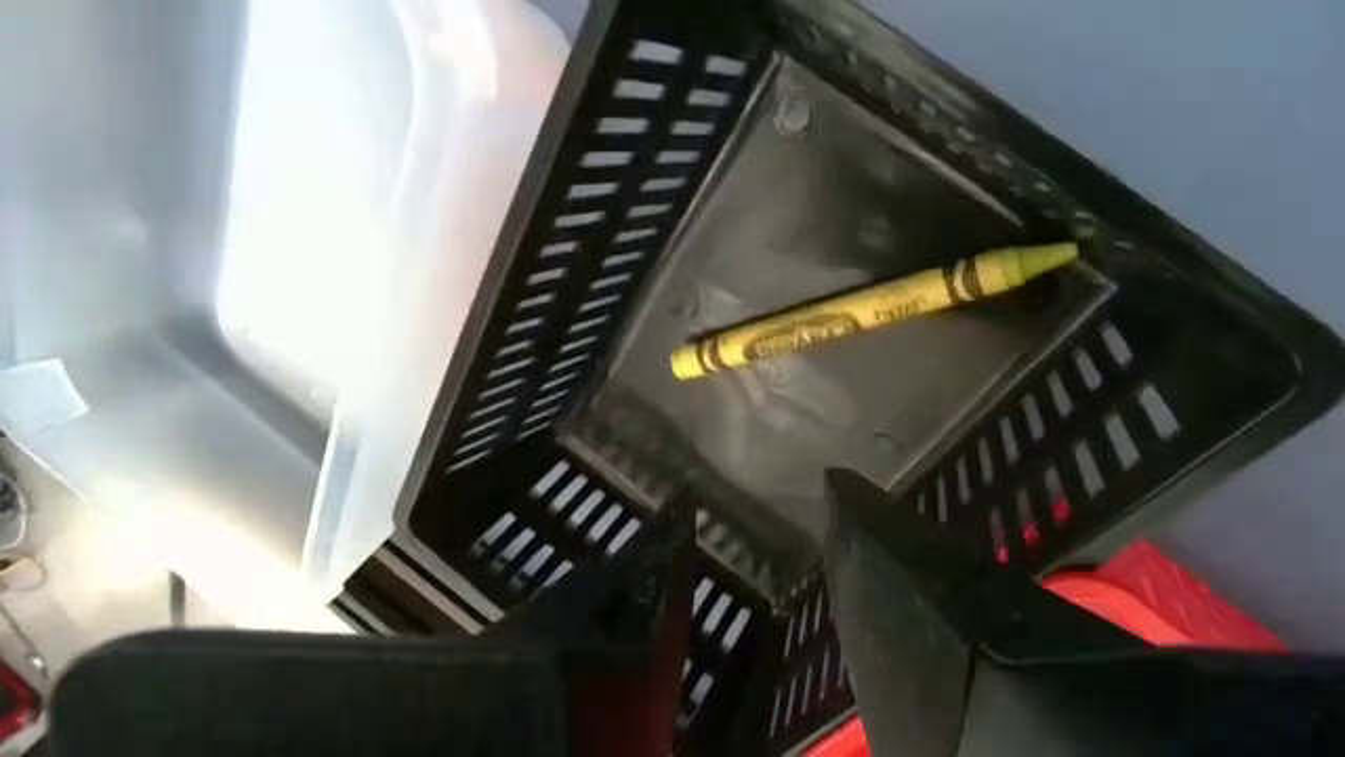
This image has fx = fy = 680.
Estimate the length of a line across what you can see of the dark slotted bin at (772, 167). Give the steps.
True size: about 11.5 cm
Edge pixels: (489, 267), (1131, 535)
Size in the image = sqrt((1131 - 489)^2 + (535 - 267)^2) = 696 px
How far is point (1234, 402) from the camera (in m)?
0.091
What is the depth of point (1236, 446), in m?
0.089
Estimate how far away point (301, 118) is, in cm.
20.3
